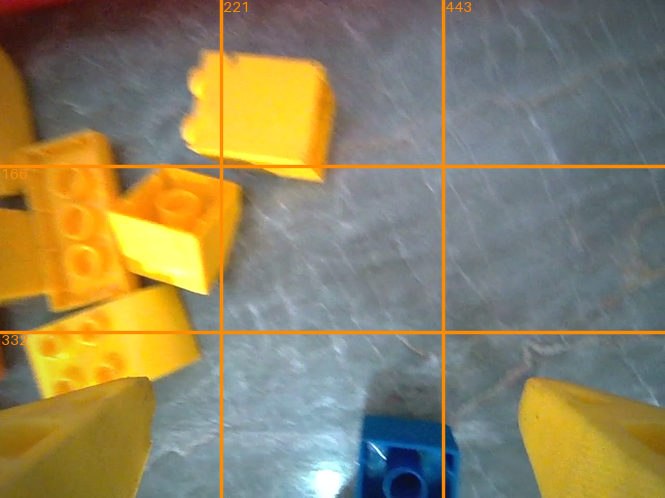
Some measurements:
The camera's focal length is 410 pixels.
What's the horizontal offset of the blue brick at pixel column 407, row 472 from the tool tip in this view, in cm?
right by 2.3

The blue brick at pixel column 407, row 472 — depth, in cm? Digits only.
13.0

